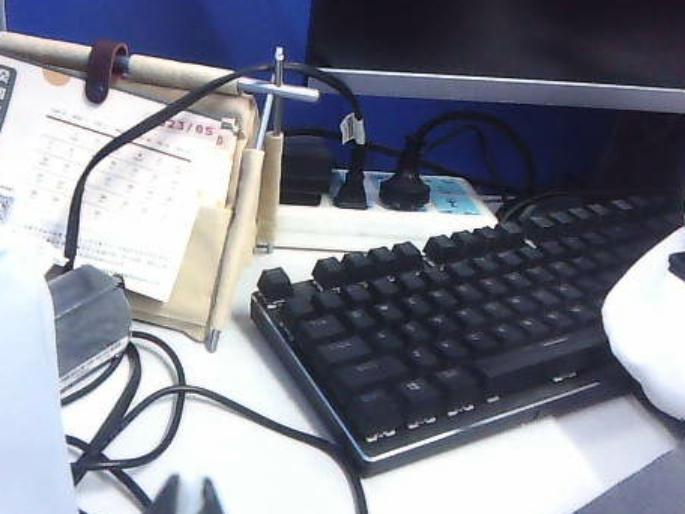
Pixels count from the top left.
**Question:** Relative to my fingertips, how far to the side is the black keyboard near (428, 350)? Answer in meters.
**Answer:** 0.101 m to the right, approximately.

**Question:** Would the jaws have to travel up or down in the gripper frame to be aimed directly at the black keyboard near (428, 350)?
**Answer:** Shift down.

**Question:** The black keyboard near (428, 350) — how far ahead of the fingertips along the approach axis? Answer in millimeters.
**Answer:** Approximately 224 mm.

